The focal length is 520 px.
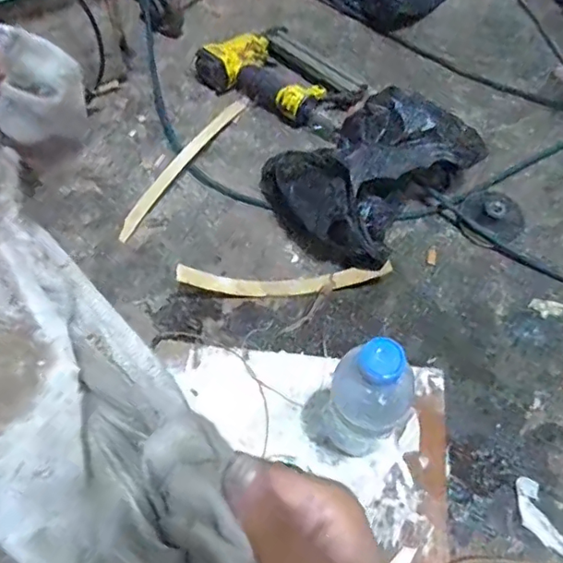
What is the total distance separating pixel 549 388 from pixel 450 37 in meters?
0.652

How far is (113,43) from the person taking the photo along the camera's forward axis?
0.793 metres

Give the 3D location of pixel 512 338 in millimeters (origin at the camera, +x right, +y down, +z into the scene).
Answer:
(278, 68, 631)

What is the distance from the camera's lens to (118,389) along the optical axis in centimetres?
19.8

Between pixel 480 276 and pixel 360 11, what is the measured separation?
0.545 metres

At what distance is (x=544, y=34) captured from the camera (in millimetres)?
924

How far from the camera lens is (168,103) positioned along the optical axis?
2.734 feet

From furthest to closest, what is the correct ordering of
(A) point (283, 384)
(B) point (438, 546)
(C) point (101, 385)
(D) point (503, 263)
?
(D) point (503, 263)
(A) point (283, 384)
(B) point (438, 546)
(C) point (101, 385)

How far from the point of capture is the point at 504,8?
0.972 m

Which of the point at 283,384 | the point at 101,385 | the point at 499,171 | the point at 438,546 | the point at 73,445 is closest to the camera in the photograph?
the point at 73,445

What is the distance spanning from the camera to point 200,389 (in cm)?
60.7

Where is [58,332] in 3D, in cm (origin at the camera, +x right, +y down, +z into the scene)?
(-7.9, 1.8, 18.7)

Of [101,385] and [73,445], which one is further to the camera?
[101,385]

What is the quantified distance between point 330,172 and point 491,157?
0.292 meters

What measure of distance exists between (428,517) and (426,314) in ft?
0.765

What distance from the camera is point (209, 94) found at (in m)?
0.858

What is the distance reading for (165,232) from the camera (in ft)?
2.336

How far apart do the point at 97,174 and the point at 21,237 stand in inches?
24.19

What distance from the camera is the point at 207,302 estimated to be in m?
0.662

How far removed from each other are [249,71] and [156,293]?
404 millimetres

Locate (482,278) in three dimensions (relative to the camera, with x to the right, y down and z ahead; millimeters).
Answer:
(257, -4, 671)

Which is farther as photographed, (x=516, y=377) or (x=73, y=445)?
(x=516, y=377)

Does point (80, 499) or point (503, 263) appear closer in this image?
point (80, 499)
